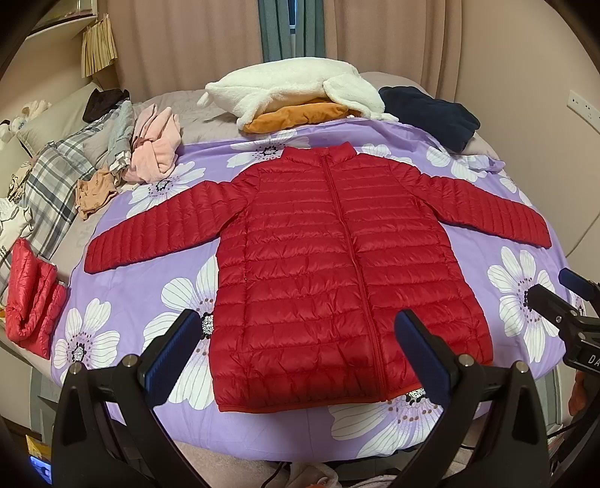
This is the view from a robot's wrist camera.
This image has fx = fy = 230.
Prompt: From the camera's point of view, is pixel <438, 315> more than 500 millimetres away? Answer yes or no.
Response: no

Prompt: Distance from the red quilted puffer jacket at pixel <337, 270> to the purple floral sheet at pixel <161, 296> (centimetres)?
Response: 29.5 centimetres

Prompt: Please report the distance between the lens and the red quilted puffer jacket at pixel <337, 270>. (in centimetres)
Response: 31.7 centimetres

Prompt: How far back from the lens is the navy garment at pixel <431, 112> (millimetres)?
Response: 537 millimetres

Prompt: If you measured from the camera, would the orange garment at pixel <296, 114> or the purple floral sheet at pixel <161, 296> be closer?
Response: the purple floral sheet

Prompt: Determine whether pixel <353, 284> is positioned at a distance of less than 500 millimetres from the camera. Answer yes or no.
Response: yes

